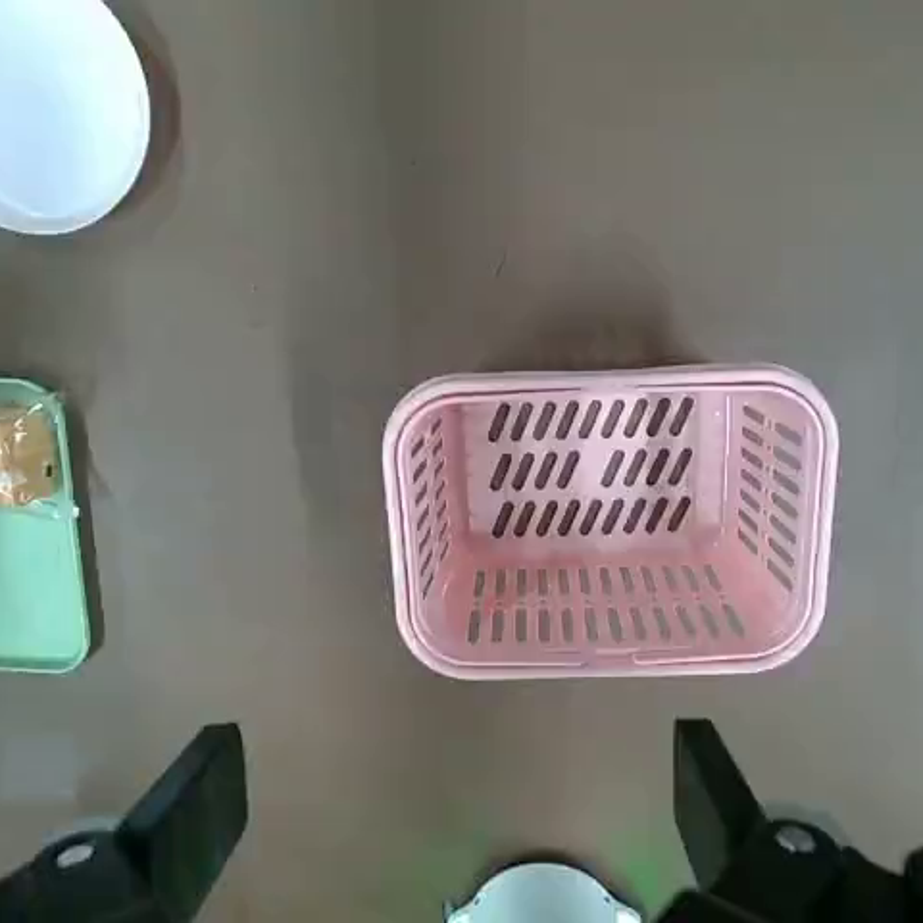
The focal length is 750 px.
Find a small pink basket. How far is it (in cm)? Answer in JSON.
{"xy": [595, 523], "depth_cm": 61.9}
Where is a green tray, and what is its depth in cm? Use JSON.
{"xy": [6, 572], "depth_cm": 64.7}
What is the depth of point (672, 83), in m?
0.527
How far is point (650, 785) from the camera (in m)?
0.682
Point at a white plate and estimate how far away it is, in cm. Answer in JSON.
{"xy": [24, 95], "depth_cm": 54.4}
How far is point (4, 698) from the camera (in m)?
0.686
